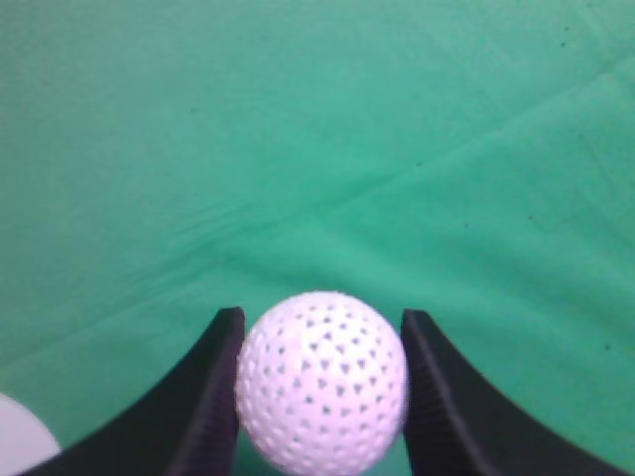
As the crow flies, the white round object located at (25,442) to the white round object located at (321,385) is twenty-two centimetres.
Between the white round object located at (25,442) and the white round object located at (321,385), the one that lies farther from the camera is the white round object located at (25,442).
